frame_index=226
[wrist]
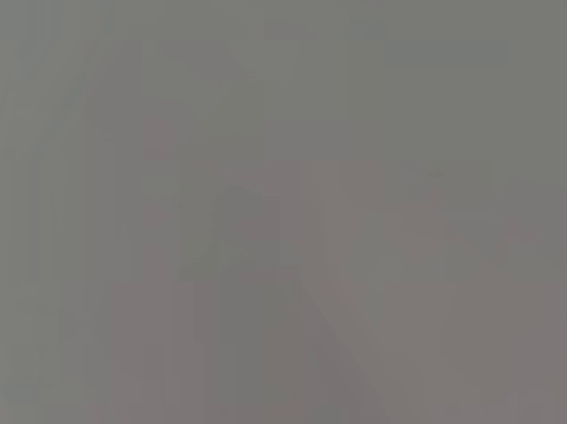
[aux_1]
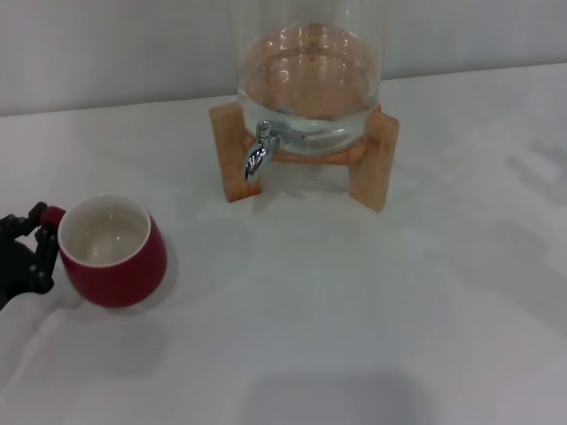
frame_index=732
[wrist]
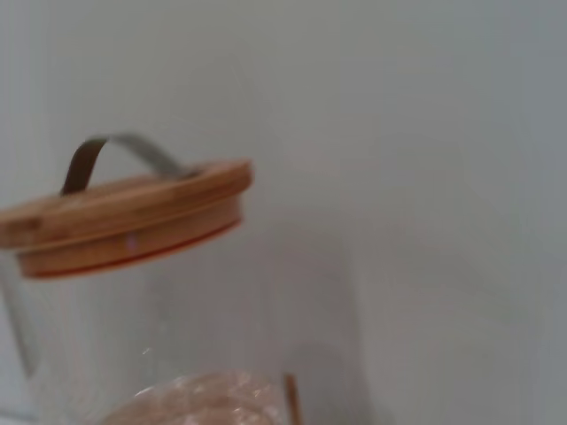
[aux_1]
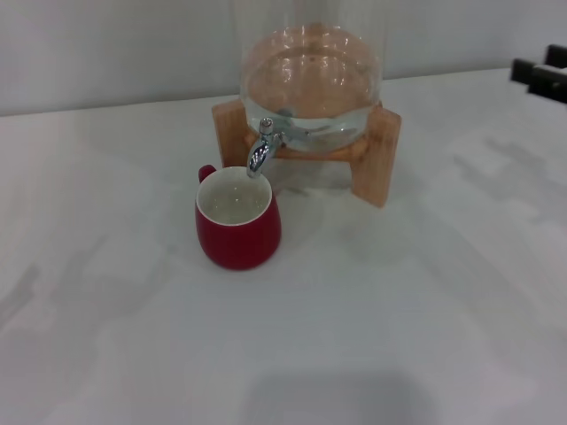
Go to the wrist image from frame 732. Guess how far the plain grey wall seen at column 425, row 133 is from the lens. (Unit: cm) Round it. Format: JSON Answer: {"result_cm": 40}
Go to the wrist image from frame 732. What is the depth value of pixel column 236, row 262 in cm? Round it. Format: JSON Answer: {"result_cm": 47}
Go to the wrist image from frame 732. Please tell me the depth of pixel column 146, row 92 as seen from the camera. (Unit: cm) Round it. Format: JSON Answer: {"result_cm": 46}
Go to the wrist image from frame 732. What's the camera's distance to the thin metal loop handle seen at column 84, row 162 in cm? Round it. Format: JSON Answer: {"result_cm": 31}
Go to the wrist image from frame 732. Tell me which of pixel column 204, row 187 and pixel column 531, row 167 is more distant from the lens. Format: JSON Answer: {"result": "pixel column 531, row 167"}
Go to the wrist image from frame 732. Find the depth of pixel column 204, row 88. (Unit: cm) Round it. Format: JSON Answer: {"result_cm": 43}
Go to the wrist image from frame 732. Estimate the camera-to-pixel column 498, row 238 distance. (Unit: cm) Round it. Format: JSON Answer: {"result_cm": 40}
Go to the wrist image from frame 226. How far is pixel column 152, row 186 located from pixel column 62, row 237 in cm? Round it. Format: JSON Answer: {"result_cm": 5}
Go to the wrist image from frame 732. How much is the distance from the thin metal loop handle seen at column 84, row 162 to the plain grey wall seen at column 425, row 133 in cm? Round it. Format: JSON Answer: {"result_cm": 24}
